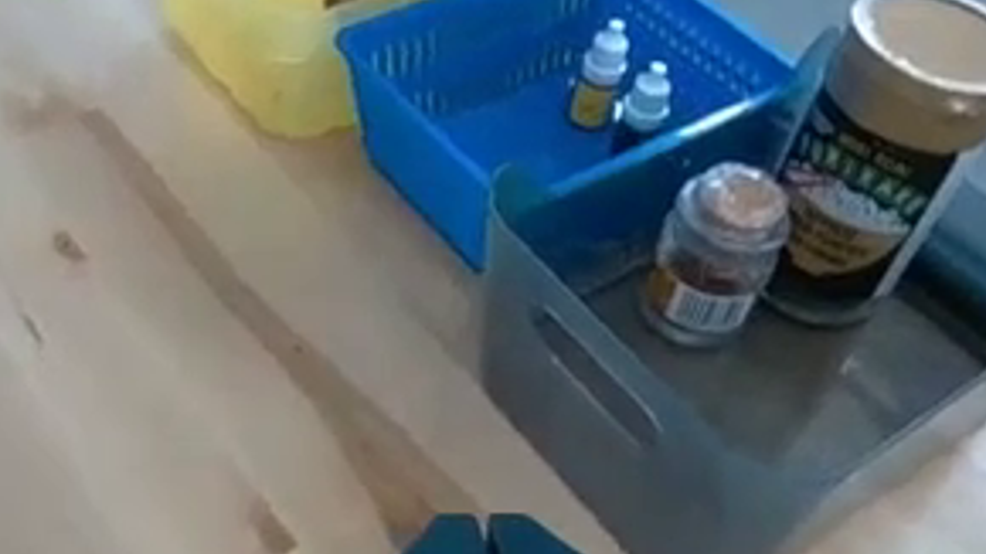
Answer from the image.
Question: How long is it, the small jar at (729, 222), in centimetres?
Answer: 6.5cm or so.

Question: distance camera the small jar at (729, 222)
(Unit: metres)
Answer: Depth: 0.369m.

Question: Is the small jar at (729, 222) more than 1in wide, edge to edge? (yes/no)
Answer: Yes

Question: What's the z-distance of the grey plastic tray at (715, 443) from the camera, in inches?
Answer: Its depth is about 11.2in.

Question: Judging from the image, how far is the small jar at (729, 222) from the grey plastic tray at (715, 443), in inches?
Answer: I'd say 4.4in.

